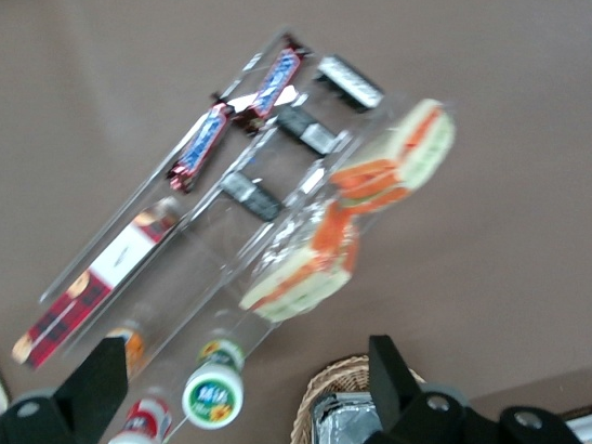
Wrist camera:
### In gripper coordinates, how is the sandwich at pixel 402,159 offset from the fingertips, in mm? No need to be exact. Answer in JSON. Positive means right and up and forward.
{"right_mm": 117, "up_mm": 58, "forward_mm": 216}

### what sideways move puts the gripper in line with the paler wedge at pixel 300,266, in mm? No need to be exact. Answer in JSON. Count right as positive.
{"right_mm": 29}

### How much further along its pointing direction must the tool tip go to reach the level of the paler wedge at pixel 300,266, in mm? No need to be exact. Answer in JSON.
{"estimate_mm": 215}

